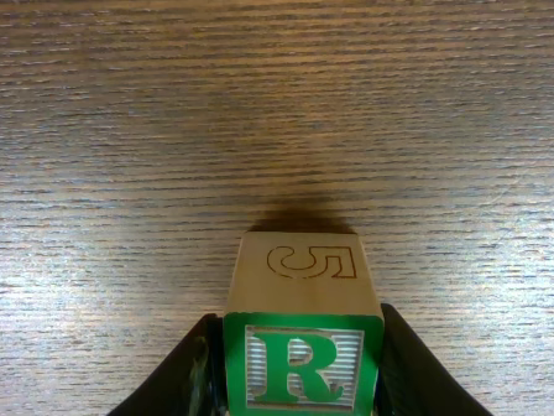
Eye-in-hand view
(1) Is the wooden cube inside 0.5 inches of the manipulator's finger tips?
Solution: No
